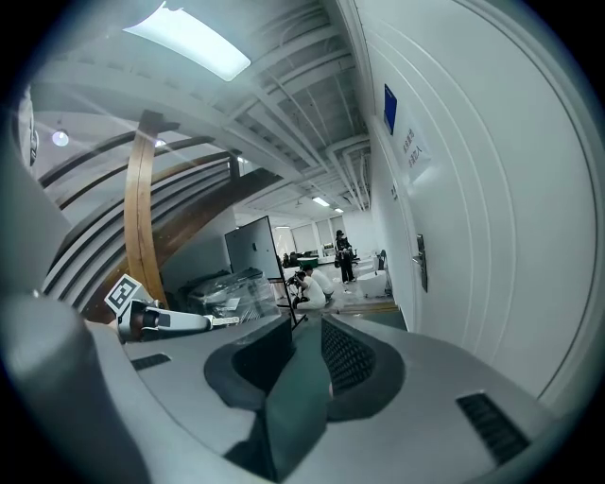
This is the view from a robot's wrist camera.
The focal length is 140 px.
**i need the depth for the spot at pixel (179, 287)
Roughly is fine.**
approximately 159 centimetres

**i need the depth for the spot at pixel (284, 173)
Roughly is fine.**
approximately 205 centimetres

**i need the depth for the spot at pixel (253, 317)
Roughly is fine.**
approximately 115 centimetres

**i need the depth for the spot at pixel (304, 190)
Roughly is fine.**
approximately 343 centimetres

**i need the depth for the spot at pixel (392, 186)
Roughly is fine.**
approximately 101 centimetres

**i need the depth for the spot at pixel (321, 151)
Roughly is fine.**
approximately 192 centimetres

